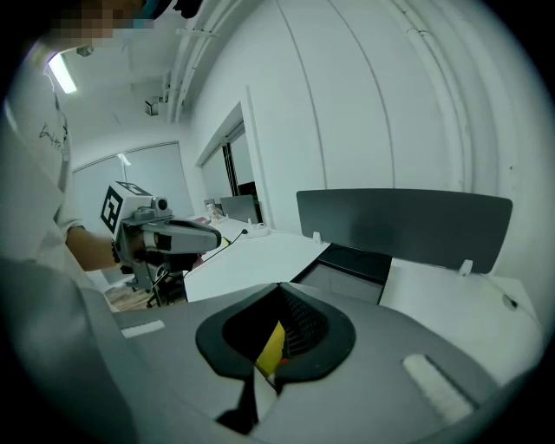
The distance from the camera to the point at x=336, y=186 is 57.8 centimetres.
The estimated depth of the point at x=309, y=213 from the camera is 59.6 centimetres.
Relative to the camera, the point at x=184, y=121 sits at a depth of 203.6 centimetres.
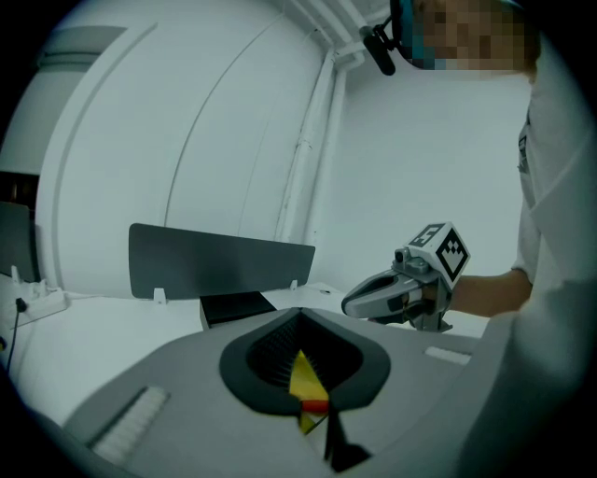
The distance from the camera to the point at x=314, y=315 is 9.3 centimetres.
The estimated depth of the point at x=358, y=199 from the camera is 90.4 centimetres.
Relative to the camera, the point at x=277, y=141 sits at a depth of 64.8 centimetres.
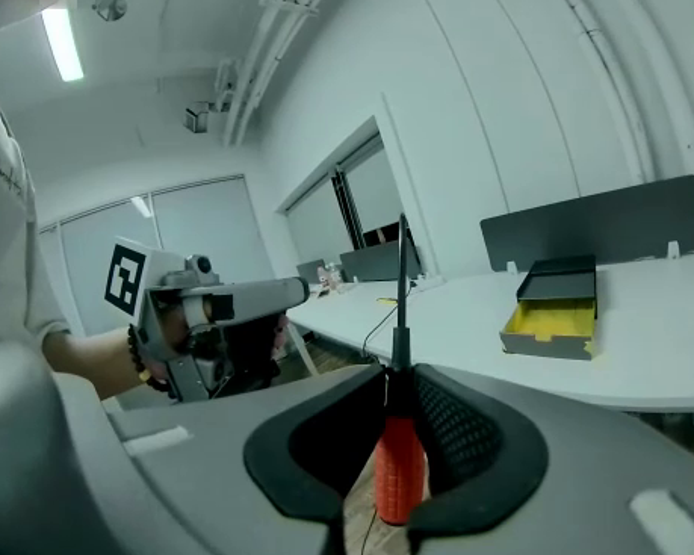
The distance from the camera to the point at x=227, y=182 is 272.3 centimetres.
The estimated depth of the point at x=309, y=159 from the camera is 192.5 centimetres.
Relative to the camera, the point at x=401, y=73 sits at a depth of 92.6 centimetres.
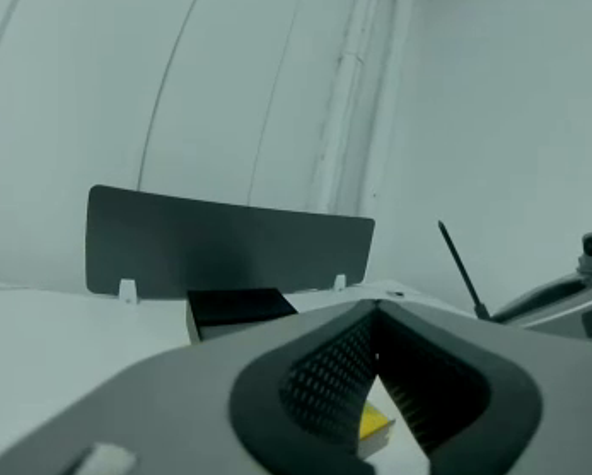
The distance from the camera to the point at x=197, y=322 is 46.8 centimetres.
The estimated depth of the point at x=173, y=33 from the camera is 55.3 centimetres.
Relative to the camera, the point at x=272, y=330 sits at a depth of 8.8 centimetres.
